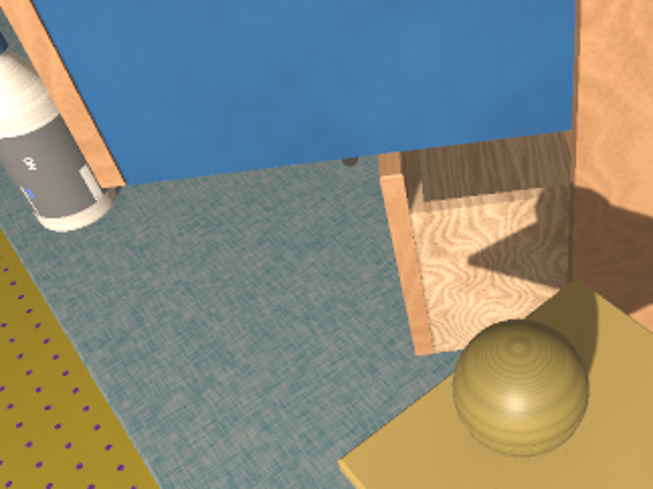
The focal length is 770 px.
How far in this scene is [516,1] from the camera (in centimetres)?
32.0

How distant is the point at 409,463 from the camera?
232mm

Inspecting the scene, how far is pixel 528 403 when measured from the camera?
19.9 centimetres

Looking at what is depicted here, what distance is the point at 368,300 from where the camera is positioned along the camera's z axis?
55.8cm

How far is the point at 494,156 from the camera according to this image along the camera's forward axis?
61.8 centimetres

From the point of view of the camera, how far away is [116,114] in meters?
0.373

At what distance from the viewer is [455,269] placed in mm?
442
